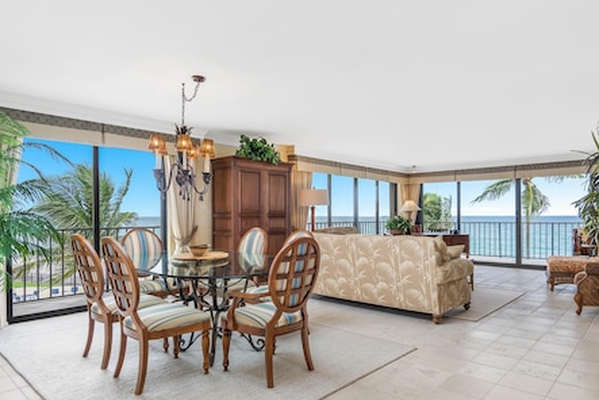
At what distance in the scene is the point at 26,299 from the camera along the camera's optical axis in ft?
17.8

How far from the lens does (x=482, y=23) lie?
8.45 ft

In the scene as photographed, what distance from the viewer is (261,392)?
2551mm

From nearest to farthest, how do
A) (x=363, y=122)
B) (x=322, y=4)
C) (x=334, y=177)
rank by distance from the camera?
(x=322, y=4) < (x=363, y=122) < (x=334, y=177)

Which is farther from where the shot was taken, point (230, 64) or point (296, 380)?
point (230, 64)

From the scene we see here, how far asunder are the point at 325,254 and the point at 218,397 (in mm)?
2710

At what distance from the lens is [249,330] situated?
2.78 meters

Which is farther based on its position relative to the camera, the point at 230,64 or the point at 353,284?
the point at 353,284

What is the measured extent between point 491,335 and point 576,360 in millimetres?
757

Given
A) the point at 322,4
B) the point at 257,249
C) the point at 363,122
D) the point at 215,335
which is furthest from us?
the point at 363,122

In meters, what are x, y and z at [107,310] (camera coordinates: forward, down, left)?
(3.06, 0.81, 1.39)

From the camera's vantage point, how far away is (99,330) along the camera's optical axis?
4.18 meters

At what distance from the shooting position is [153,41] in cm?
299

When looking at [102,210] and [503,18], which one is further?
[102,210]

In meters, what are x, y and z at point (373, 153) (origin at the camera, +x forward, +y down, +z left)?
(7.92, -0.91, -1.48)

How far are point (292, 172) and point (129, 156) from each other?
2619 millimetres

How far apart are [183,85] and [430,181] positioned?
23.5 ft

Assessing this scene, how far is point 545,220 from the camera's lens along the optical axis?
855 cm

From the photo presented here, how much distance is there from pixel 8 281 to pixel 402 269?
3.90 metres

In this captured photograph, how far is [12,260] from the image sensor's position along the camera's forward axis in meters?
4.02

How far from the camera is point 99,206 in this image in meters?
5.07

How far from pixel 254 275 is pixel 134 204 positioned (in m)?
4.07

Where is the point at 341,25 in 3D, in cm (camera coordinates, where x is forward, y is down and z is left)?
(268, -114, -28)
